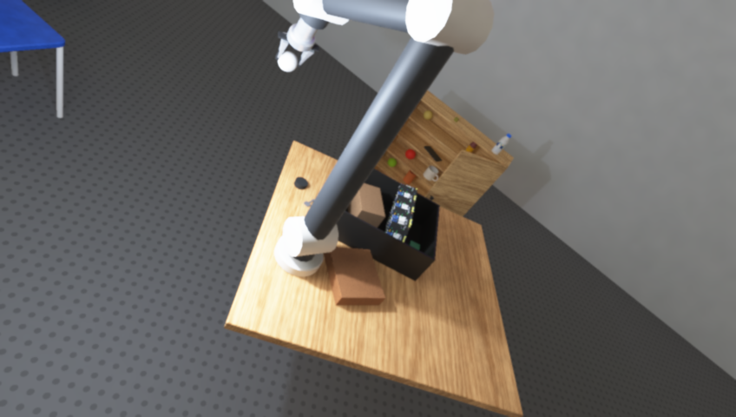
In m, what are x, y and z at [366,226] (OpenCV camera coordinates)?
(-0.004, 0.055, 1.265)

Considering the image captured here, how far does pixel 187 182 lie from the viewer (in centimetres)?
233.7

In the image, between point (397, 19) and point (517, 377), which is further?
point (517, 377)

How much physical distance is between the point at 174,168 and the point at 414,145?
156.5 centimetres

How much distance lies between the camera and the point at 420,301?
1317mm

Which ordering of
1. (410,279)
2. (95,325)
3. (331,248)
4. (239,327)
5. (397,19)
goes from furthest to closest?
(95,325), (410,279), (331,248), (239,327), (397,19)

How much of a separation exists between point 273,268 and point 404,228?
0.421 meters

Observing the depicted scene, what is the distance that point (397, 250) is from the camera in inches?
51.22

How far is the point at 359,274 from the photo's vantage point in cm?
121.4

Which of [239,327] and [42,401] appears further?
[42,401]

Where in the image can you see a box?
(368, 205)

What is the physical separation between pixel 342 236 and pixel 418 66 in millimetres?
680

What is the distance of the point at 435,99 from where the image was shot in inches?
111.27

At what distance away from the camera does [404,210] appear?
132.5cm

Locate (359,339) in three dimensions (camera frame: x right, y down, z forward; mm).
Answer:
(-22, 355, 1110)

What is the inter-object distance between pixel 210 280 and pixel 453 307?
1.229 m

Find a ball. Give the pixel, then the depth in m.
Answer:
[288, 61], 1.173 m

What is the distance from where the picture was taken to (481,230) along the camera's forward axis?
5.845 ft

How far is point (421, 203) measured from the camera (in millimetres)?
1534
